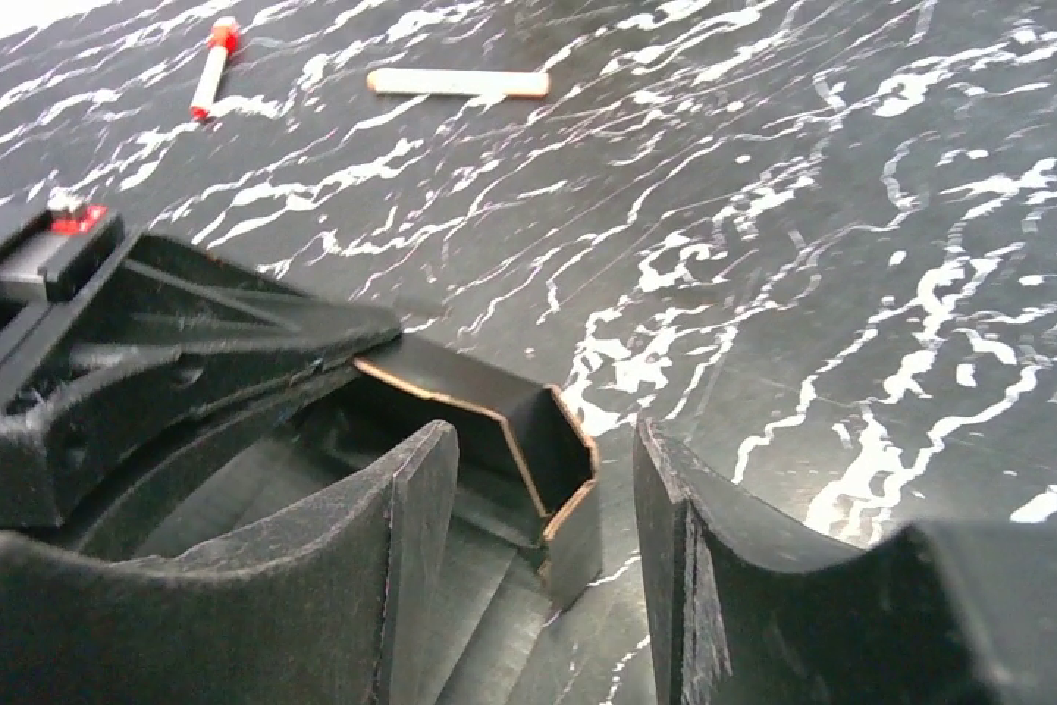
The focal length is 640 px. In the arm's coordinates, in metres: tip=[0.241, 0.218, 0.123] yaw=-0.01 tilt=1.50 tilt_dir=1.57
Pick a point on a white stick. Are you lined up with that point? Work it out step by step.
White stick: pixel (392, 81)
Going straight down, the gripper lands at: (564, 516)
Offset right in the image ≈ -0.120 m
Offset up in the image ≈ 0.330 m
Image right, in the arm's axes = (cos(yaw), sin(yaw)) = (cos(-0.01), sin(-0.01)) = (1.000, -0.010)
Image up, in the arm's axes = (-sin(yaw), cos(yaw)) = (0.010, 1.000)
Move = offset right · image right + offset up · image up = -0.120 · (1.000, -0.010) + 0.330 · (0.010, 1.000) = (-0.117, 0.331) m
New position = tip + move = (0.241, 0.218) + (-0.117, 0.331) = (0.124, 0.549) m
Length of the move = √((-0.117)² + 0.331²) = 0.351 m
Lined up (within 0.02 m)? 0.351 ≥ 0.02, so no
